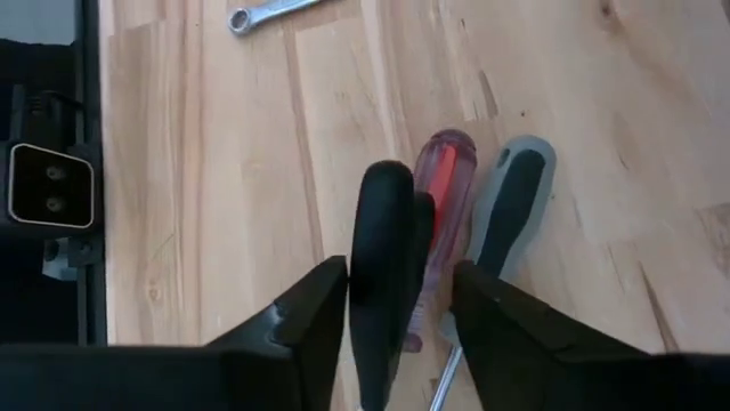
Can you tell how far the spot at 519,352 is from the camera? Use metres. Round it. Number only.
0.07
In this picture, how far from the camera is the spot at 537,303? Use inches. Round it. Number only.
3
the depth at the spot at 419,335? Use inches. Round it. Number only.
7
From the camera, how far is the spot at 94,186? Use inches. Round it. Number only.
9
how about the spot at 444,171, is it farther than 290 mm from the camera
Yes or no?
No.
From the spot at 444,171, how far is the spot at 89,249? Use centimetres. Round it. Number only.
22
